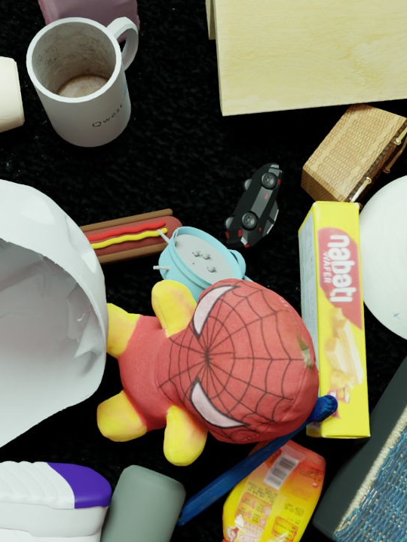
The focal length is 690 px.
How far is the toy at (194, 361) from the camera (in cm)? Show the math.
Edges: (98, 405), (314, 405)
Real size ≈ 17.4 cm
Size in the image = 314 - 98 = 216 px
Distance = focal length · real size / size in the image = 690 · 17.4 / 216 = 55.6 cm
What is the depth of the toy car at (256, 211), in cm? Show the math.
Edges: (276, 163), (232, 249)
Real size ≈ 9.3 cm
Size in the image = √((276 - 232)² + (249 - 163)²) = 97 px
Distance = focal length · real size / size in the image = 690 · 9.3 / 97 = 66.2 cm
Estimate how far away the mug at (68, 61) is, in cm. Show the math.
Edges: (82, 17), (82, 147)
Real size ≈ 12.3 cm
Size in the image = 147 - 17 = 130 px
Distance = focal length · real size / size in the image = 690 · 12.3 / 130 = 65.3 cm
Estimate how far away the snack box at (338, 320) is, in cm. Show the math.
Edges: (327, 202), (338, 439)
Real size ≈ 21.2 cm
Size in the image = √((338 - 327)² + (439 - 202)²) = 237 px
Distance = focal length · real size / size in the image = 690 · 21.2 / 237 = 61.7 cm
